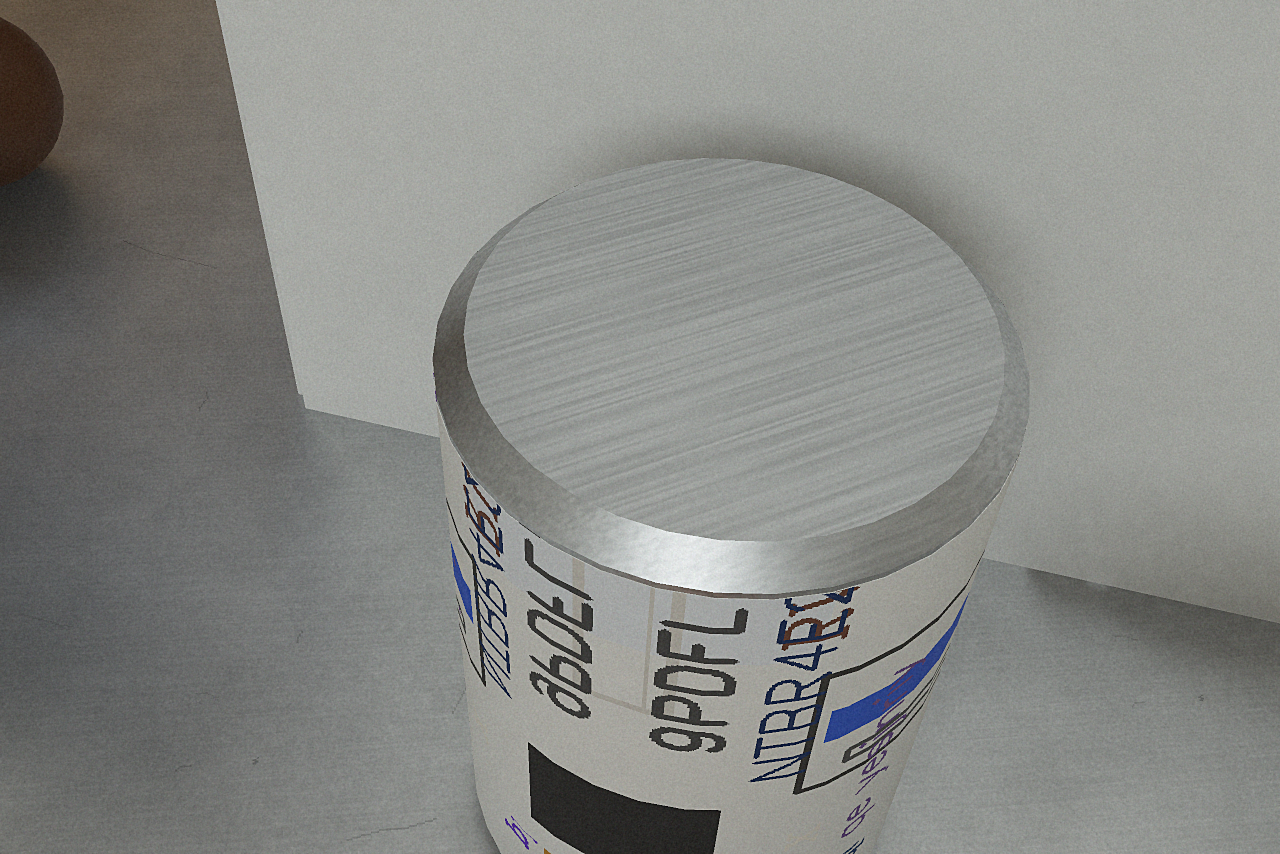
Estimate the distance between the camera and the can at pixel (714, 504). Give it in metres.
0.155 m.

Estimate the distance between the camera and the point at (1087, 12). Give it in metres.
0.198 m.

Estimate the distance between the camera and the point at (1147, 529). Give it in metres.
0.271 m.

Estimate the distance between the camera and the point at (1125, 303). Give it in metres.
0.233 m.

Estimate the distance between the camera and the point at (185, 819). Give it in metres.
0.245 m.

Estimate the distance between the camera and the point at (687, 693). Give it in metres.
0.168 m.

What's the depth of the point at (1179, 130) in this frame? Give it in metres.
0.208 m.

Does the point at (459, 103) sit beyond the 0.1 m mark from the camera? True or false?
True.

